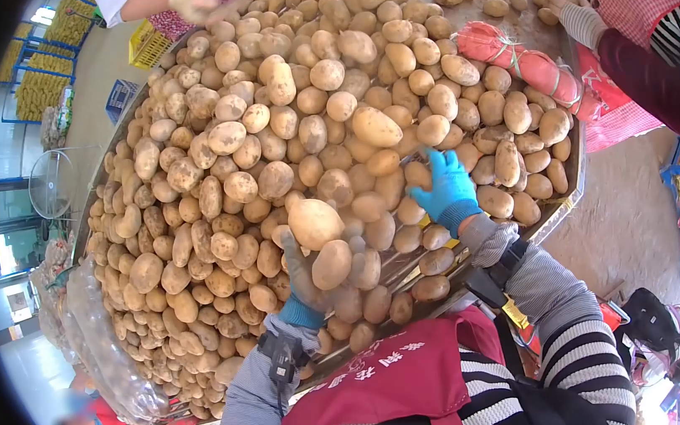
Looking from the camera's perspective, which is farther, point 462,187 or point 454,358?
point 462,187

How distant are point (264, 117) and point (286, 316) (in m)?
0.323

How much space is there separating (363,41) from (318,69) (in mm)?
97

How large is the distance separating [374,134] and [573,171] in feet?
1.426

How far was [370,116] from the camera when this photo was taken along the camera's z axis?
1.275 feet

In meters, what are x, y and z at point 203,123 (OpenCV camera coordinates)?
(-0.289, -0.182, 0.459)

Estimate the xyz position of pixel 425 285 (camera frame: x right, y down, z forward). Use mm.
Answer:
(155, 135, 444)

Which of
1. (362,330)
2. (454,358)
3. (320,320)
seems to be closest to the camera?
(454,358)

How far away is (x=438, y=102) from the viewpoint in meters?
0.378

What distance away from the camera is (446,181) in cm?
35.8

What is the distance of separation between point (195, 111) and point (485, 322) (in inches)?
26.23

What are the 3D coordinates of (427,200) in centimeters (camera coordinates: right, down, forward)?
(13.4, -1.8, 37.8)

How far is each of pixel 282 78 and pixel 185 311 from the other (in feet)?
1.625

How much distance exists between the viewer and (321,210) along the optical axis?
359 mm

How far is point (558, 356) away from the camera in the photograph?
6.46 inches

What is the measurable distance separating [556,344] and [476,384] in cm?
11.1

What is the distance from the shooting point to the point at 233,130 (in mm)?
380

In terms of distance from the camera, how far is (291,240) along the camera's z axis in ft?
1.158

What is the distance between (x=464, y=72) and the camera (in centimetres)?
36.8

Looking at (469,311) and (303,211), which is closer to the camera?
(303,211)

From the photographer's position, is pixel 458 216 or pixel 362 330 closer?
pixel 458 216

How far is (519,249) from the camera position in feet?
0.931

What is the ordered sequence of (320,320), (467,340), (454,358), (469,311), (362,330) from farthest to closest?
(362,330) > (469,311) > (320,320) > (467,340) > (454,358)
